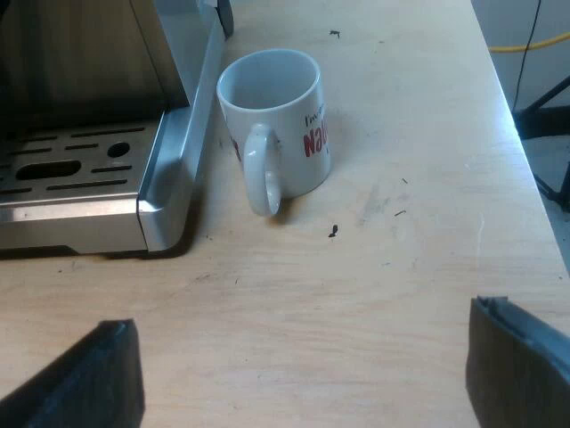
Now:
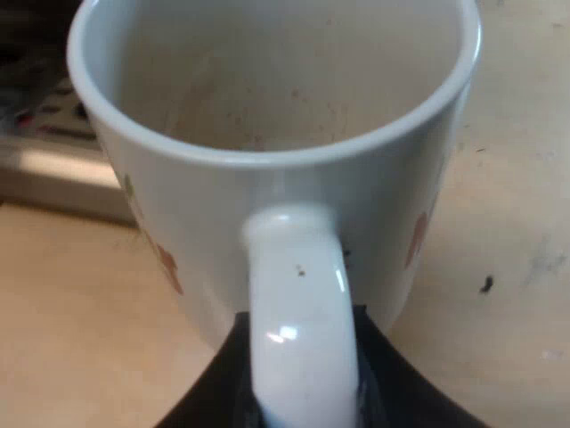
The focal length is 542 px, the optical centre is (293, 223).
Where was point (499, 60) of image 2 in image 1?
[331, 75]
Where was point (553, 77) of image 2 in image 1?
[372, 76]
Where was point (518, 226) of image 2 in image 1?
[353, 184]
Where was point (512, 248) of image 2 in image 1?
[349, 199]
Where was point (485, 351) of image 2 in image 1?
[334, 270]
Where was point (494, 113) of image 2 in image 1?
[330, 112]
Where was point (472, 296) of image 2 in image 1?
[322, 237]
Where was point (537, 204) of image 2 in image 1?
[365, 165]
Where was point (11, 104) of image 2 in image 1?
out of view
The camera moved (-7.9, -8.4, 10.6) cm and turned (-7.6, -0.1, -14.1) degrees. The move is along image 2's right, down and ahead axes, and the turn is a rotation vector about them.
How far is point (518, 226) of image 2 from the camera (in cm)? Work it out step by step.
Match in image 1: (353, 184)
Lens distortion: small
With the camera's turn undone = (353, 184) rotated by (7.6, 0.1, 14.1) degrees = (372, 128)
Parallax in x = 372 - 518 = -146 px
Pixels from centre = 372 - 293 = 79 px
Depth = (focal length * move right - pixels from centre * move ahead) / parallax = (542 * (-7.9) - 79 * 10.6) / (-146) = (-4281.8 - 837.4) / (-146) = -5119.2 / (-146) = 35.1 cm
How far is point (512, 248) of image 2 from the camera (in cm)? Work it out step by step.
Match in image 1: (349, 199)
Lens distortion: small
With the camera's turn undone = (349, 199) rotated by (7.6, 0.1, 14.1) degrees = (364, 142)
Parallax in x = 364 - 512 = -148 px
Pixels from centre = 364 - 293 = 71 px
Depth = (focal length * move right - pixels from centre * move ahead) / parallax = (542 * (-7.9) - 71 * 10.6) / (-148) = (-4281.8 - 752.6) / (-148) = -5034.4 / (-148) = 34.0 cm
